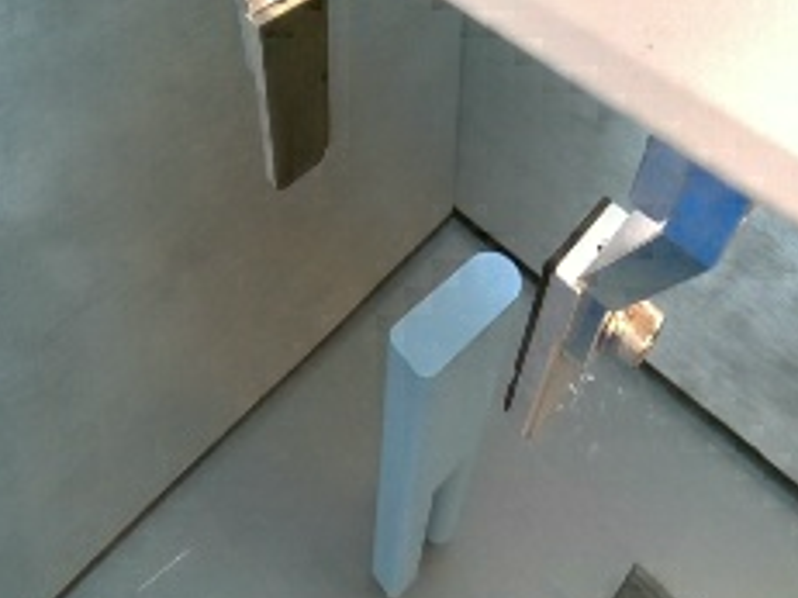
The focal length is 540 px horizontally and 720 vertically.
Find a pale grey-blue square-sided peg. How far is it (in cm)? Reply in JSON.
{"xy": [447, 361], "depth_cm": 17.3}
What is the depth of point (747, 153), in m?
0.06
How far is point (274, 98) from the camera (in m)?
0.12
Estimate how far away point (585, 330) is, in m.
0.11
